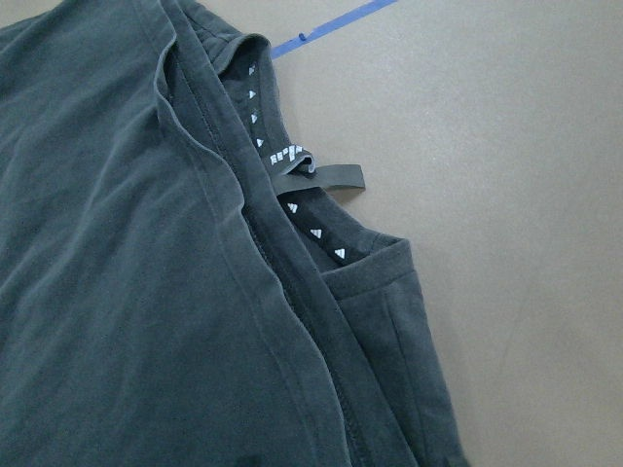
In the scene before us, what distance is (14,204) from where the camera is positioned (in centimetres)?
30.2

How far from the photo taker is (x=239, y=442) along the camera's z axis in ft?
0.67

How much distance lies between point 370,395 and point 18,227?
24.9 cm

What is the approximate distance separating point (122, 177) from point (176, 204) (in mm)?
47

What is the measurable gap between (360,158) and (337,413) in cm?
13.7

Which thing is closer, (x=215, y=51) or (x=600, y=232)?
(x=600, y=232)

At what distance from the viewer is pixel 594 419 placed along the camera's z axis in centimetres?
17.5

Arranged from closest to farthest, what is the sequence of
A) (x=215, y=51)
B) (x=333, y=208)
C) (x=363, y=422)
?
(x=363, y=422) → (x=333, y=208) → (x=215, y=51)

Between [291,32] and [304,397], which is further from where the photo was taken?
[291,32]

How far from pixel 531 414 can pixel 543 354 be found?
0.03m

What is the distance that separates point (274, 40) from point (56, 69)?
6.96 inches

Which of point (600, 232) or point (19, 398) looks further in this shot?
point (19, 398)

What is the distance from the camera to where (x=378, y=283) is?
0.683 ft

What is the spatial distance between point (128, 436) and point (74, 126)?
0.712ft

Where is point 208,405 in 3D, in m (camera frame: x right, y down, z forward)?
(-0.049, 0.082, 0.214)

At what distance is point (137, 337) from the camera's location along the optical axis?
23.7cm

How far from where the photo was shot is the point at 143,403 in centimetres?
22.2

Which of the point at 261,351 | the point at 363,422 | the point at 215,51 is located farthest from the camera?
the point at 215,51

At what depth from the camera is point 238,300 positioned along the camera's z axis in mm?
229

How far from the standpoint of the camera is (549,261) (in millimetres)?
205

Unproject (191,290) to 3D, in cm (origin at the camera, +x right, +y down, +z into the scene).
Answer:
(-6.5, 3.1, 24.0)

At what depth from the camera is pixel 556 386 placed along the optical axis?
0.18m

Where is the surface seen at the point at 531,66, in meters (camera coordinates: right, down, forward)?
(0.122, -0.092, 0.251)
